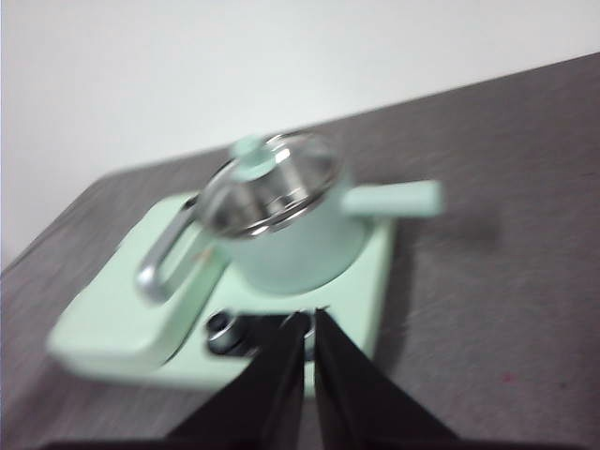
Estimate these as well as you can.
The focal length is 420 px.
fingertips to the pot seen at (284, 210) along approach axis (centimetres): 23
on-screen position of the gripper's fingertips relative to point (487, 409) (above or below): above
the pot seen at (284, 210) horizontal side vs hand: left
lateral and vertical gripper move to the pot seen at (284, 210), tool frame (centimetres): 2 left, 5 down
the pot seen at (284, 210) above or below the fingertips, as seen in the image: above
